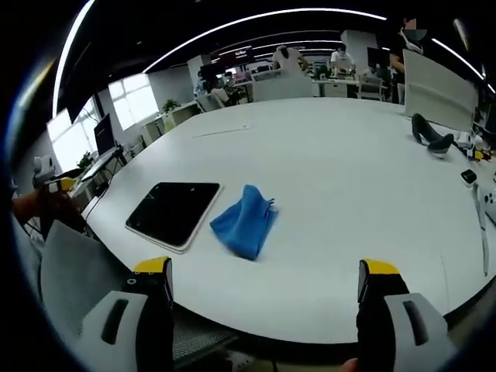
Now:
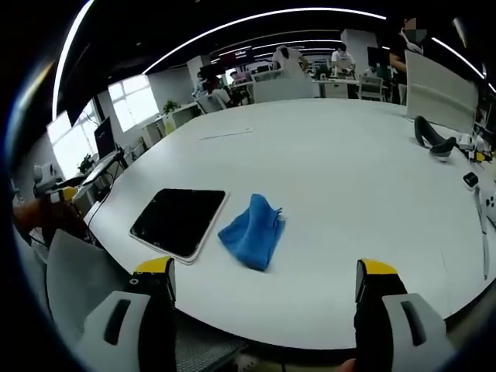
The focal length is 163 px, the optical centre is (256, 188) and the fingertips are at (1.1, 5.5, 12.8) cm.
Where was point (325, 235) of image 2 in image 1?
[318, 227]
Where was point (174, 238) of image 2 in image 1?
[168, 228]
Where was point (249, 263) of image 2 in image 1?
[240, 251]
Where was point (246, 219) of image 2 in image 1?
[238, 209]
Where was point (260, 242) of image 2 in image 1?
[250, 231]
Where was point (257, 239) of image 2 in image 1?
[248, 228]
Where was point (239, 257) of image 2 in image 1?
[229, 246]
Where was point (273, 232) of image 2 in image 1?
[264, 221]
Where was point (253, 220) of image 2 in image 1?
[245, 209]
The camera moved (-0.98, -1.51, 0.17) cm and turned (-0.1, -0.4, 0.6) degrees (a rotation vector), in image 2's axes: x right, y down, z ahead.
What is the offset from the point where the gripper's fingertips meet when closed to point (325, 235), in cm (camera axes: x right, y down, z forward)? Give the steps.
Match in image 1: (318, 227)
Lens distortion: too large to triangulate
Depth ≈ 21.0 cm
Right of the camera ≈ 9.9 cm
Down from the camera ≈ 6.7 cm
From the fingertips = (right, down, depth) − fingertips = (9.9, 6.7, 21.0) − (1.1, 5.5, 12.8) = (8.8, 1.2, 8.2) cm
Would the fingertips close on that exact spot? no
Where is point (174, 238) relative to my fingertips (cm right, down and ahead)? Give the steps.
Match in image 1: (168, 228)
Lens distortion: noticeable, but triangulation still works here
With the camera's turn undone = (168, 228) rotated by (0.1, 0.4, -0.6) degrees = (170, 228)
Parallax in y = 228 − 238 = -10 px
Pixels from centre = 228 − 188 = 40 px
Depth = (focal length × move down − pixels from centre × move ahead) ÷ parallax = (163 × (-1.51) − 40 × 0.17) ÷ (-10) = (-246.13 − 6.8) ÷ (-10) = -252.93 ÷ (-10) = 25.3 cm
Right of the camera ≈ -14.3 cm
Down from the camera ≈ 8.7 cm
From the fingertips = (right, down, depth) − fingertips = (-14.3, 8.7, 25.3) − (1.1, 5.5, 12.8) = (-15.4, 3.2, 12.5) cm
Would the fingertips close on that exact spot? no
